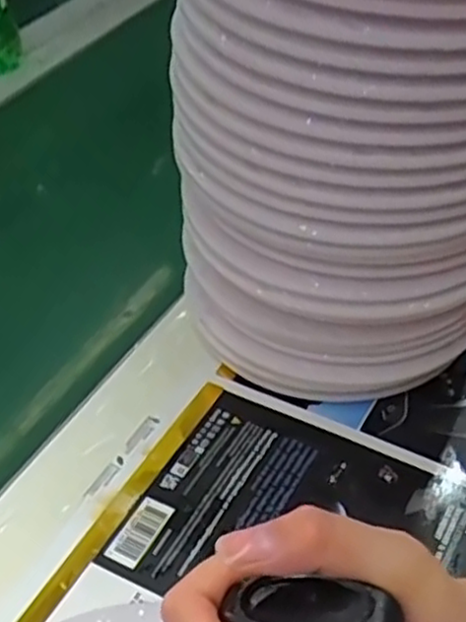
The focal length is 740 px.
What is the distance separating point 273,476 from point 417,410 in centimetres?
10.5

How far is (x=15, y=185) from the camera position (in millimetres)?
884

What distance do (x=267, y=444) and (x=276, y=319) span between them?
0.253 feet

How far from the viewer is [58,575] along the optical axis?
0.382m

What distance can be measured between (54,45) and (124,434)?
54.8 centimetres

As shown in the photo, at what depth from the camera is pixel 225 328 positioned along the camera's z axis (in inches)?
18.10

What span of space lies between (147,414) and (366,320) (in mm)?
150

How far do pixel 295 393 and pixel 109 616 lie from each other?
18.2 cm

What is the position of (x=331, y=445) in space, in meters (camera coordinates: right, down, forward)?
(0.060, 0.083, 0.444)

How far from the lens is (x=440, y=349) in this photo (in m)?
0.448

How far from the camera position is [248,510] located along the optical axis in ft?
1.336

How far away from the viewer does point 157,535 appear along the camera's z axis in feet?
1.307

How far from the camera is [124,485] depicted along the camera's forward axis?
0.422 m

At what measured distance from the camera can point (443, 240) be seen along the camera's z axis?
376mm

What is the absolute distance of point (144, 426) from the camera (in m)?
0.459

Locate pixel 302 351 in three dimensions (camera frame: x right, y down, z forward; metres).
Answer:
(0.041, 0.026, 0.437)

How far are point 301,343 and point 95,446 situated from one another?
0.139 m

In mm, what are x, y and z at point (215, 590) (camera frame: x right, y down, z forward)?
(-6, 85, 213)
